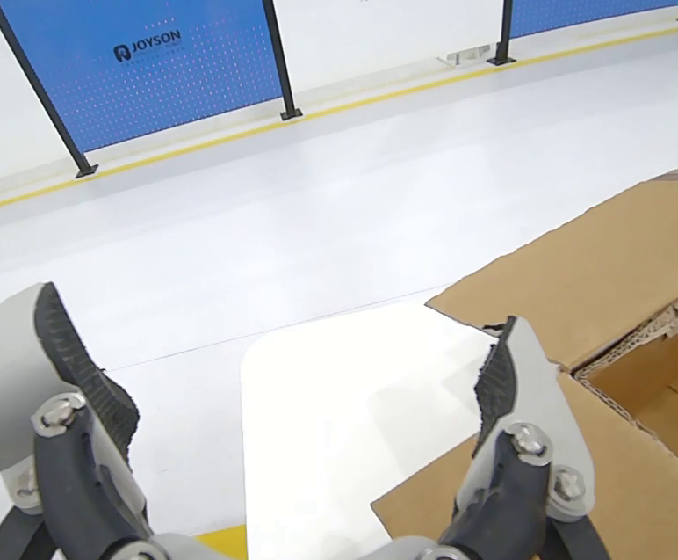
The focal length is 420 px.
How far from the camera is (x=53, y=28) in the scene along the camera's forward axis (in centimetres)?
212.0

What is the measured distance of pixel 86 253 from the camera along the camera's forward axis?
185.4cm

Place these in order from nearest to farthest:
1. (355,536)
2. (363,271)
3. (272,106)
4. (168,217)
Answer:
(355,536), (363,271), (168,217), (272,106)

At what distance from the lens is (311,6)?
2.416m

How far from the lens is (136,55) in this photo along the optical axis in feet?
7.594

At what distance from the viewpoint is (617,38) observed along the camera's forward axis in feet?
9.989

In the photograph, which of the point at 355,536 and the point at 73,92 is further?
the point at 73,92

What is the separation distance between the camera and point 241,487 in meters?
0.999

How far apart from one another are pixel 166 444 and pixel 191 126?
232.1cm

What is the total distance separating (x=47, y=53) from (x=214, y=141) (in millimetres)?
1042

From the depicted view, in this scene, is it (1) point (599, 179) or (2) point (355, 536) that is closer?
(2) point (355, 536)

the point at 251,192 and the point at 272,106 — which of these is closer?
the point at 251,192

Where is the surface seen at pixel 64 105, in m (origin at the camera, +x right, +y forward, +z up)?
(-1.642, 2.347, 1.056)

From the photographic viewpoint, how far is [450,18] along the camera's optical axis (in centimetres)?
265.9

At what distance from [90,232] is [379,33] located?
2035 mm

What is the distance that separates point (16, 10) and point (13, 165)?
894 mm

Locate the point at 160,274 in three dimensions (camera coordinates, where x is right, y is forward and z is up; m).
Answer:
(-0.737, 1.671, 0.023)

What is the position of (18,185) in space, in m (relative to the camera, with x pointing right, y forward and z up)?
(-2.096, 2.509, 0.635)

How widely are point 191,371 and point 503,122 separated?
78.45 inches

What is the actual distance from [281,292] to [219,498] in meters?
0.727

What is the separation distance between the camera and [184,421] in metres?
1.146

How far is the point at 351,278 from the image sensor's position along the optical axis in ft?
5.000

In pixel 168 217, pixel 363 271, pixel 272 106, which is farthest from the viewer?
pixel 272 106
